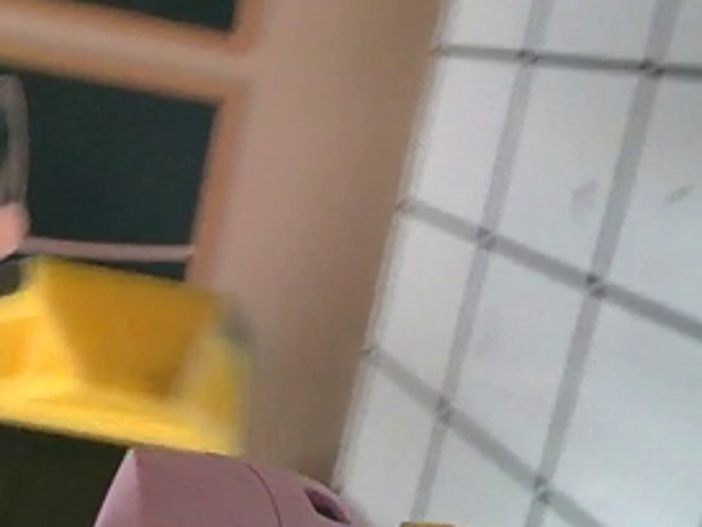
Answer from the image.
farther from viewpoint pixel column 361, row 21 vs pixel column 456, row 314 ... Pixel column 361, row 21.
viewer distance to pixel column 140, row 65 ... 26.0 inches.
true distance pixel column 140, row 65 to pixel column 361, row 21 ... 6.2 inches.
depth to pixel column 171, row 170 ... 26.9 inches.
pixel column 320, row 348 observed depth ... 29.4 inches.
